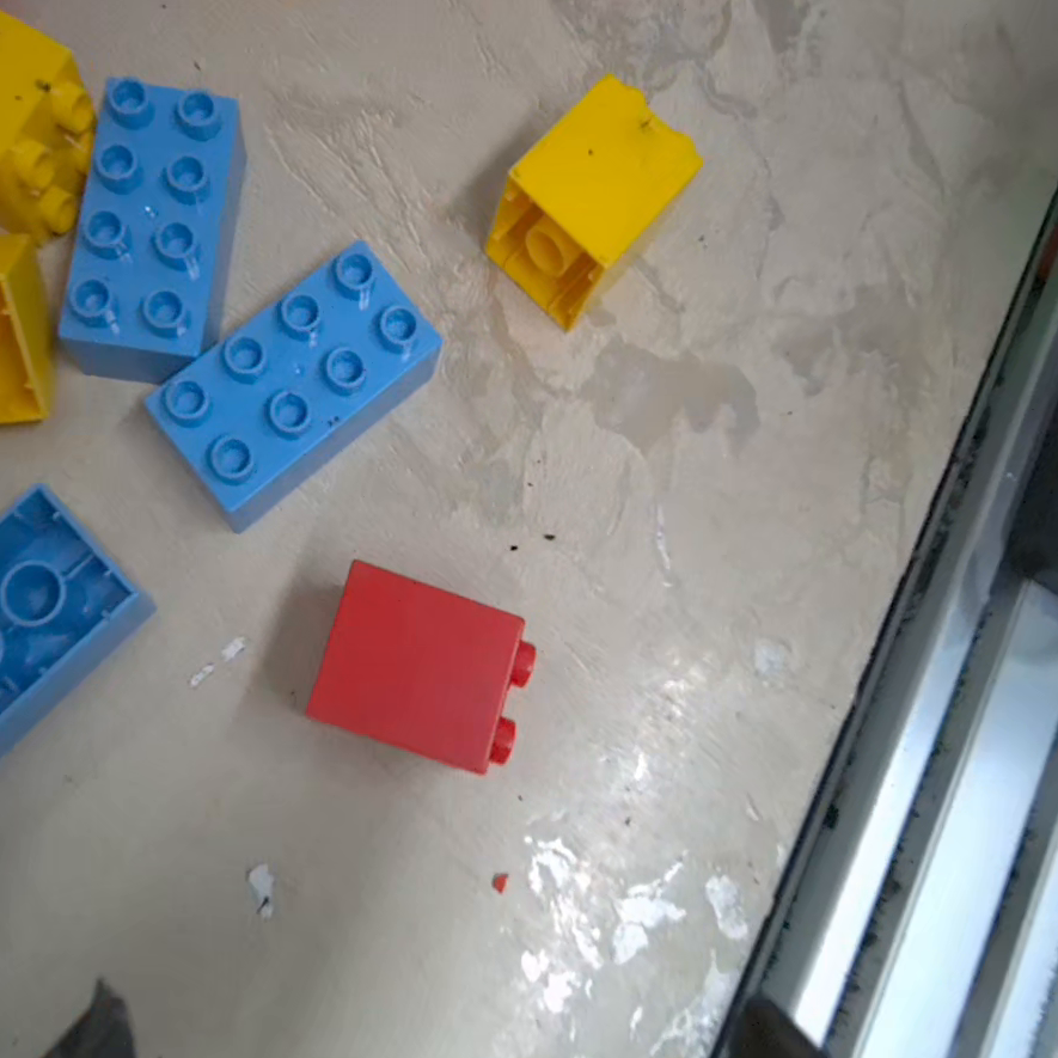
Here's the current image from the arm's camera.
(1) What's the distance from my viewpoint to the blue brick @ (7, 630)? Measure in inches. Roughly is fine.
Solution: About 7 inches.
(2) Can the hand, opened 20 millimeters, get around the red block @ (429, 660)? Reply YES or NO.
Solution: NO.
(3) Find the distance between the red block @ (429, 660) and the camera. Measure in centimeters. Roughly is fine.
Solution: About 17 centimeters.
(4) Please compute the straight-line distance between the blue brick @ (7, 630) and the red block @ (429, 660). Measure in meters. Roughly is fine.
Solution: About 0.09 meters.
